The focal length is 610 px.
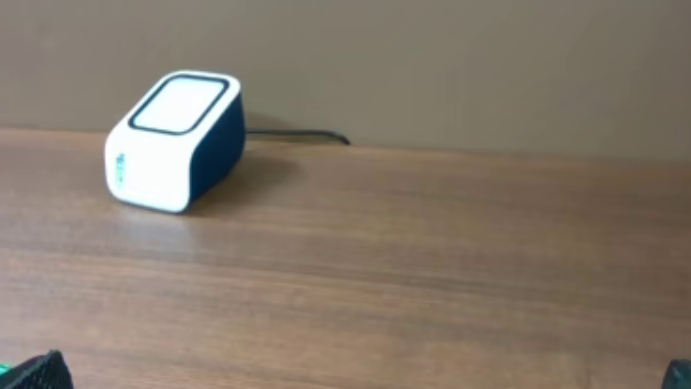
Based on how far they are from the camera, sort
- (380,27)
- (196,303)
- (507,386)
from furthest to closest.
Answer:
(380,27)
(196,303)
(507,386)

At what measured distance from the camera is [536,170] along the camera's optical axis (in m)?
0.581

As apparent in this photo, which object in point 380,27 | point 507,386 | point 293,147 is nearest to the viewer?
point 507,386

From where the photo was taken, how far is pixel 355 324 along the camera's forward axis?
39.6 cm

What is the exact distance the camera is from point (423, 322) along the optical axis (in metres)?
0.395

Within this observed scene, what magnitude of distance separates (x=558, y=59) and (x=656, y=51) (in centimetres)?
8.7

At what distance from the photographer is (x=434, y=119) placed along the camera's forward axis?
618 mm

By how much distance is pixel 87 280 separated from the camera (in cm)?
44.6

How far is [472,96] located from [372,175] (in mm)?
128

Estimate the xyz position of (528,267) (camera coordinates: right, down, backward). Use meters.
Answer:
(0.133, 0.053, -0.442)

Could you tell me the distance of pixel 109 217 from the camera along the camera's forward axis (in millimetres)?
529

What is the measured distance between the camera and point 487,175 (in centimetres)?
57.6

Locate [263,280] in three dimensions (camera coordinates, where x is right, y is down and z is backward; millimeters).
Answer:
(-57, 61, -439)

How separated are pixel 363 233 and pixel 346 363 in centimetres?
14.5

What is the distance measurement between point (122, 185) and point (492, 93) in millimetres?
355

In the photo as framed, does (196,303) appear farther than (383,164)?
No

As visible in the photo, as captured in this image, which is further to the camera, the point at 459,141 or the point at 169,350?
the point at 459,141

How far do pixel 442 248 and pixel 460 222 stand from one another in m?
0.043

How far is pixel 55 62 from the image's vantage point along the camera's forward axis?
66.8 centimetres

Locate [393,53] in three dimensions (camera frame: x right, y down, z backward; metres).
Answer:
(0.047, -0.138, -0.591)

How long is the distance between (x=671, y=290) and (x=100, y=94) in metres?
0.588

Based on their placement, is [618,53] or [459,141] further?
[459,141]

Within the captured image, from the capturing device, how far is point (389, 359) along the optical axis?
366 mm
